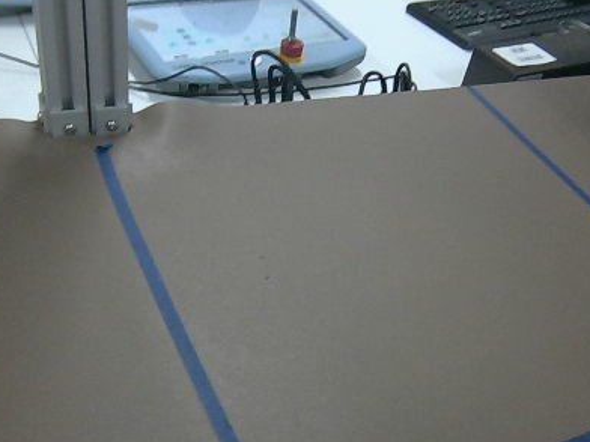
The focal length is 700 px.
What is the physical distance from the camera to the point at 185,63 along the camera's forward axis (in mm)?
848

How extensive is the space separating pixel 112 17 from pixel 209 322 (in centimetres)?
23.6

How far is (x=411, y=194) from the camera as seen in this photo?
58.6cm

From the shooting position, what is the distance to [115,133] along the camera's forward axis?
1.885 feet

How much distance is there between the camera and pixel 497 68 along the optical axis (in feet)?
2.974

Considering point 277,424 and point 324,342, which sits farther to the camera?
point 324,342

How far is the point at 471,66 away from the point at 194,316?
634 millimetres

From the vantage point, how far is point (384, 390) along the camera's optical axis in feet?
1.387

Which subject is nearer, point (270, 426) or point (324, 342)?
point (270, 426)

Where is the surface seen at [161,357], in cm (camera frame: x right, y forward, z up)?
(-8.0, 41.7, -8.2)

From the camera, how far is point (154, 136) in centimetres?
58.7

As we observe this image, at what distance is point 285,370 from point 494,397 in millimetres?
134

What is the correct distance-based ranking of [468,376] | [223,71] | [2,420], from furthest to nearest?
[223,71] > [468,376] > [2,420]

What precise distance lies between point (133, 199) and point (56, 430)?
0.200 metres

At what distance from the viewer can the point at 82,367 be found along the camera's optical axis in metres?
0.401

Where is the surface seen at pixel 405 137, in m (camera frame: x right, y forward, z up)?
(0.102, 0.652, 0.077)

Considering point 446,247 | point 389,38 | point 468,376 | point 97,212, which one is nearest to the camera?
point 468,376

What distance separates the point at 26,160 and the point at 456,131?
1.267 ft

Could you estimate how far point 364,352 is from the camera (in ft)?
1.457

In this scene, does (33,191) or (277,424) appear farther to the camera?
(33,191)

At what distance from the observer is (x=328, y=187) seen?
0.574 m

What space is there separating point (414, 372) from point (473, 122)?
1.107ft

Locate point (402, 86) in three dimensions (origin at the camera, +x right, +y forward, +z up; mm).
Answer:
(123, 809, 153)
